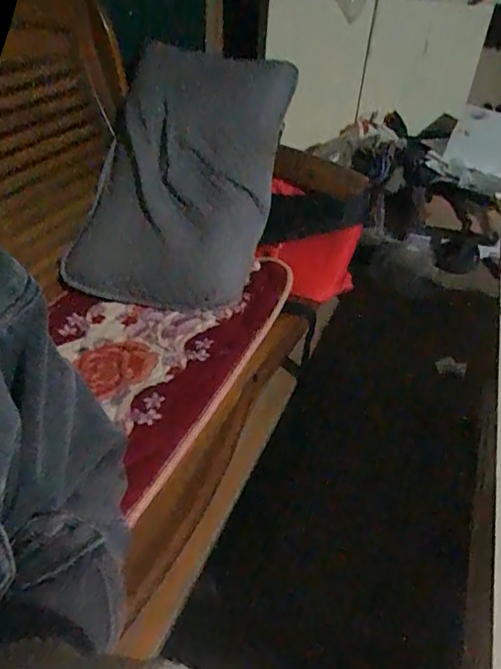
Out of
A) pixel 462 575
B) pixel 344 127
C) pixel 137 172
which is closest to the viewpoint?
pixel 462 575

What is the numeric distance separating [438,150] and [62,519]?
1.664m

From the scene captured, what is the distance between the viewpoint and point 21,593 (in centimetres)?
23.9

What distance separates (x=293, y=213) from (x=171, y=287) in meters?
0.334

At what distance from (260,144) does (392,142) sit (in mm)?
774

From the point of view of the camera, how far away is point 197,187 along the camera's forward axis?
1.094 metres

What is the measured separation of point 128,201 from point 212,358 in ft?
1.382

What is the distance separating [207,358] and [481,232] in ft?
3.695

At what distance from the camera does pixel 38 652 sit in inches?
8.43

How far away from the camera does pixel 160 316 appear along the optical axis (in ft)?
3.421

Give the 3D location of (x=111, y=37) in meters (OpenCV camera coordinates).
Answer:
(-0.297, -0.634, 1.104)

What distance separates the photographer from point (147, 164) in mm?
1115

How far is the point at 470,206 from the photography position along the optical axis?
4.915ft

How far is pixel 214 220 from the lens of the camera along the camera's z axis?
3.535 feet

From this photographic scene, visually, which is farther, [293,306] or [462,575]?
[293,306]

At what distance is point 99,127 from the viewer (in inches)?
45.11

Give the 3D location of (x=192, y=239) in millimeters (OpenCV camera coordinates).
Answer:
(-121, -198, 1076)

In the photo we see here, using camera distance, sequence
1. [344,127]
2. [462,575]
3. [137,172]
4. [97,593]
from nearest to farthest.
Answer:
[97,593] → [462,575] → [137,172] → [344,127]

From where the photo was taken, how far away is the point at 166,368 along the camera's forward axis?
90.7 centimetres

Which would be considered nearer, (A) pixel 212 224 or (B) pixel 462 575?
(B) pixel 462 575

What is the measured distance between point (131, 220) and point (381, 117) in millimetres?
1030

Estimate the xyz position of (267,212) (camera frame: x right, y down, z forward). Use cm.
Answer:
(3.6, -26.0, 110.5)

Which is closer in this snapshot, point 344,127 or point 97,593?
point 97,593
